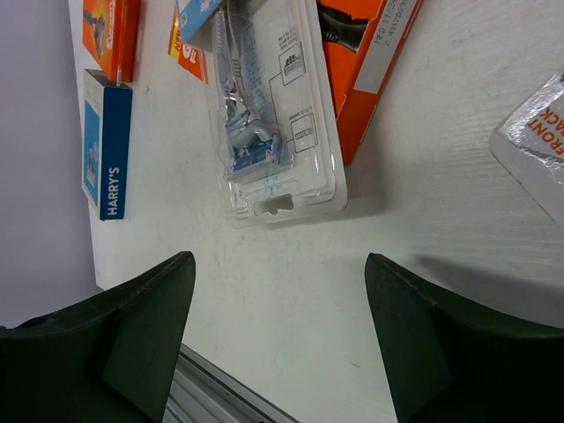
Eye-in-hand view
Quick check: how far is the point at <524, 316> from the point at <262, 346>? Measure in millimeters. 178 millimeters
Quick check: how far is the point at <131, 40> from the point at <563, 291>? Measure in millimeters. 454 millimeters
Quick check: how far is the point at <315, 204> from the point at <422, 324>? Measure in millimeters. 86 millimeters
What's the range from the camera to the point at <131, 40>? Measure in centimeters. 40.3 centimeters
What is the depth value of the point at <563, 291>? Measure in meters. 0.113 meters
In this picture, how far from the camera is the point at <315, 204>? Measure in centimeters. 16.4 centimeters
